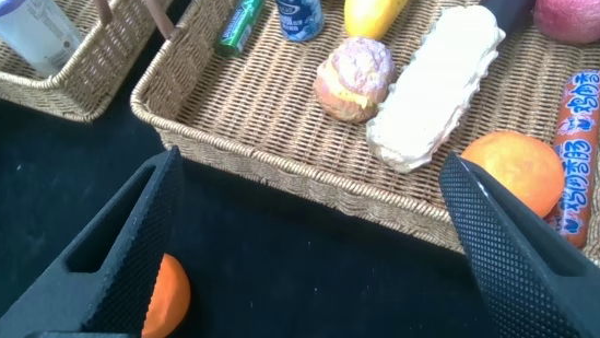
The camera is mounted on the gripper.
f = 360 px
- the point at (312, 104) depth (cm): 37.3
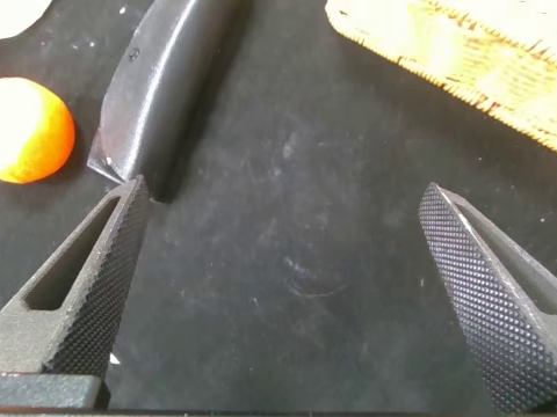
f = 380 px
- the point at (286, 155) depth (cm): 25.2
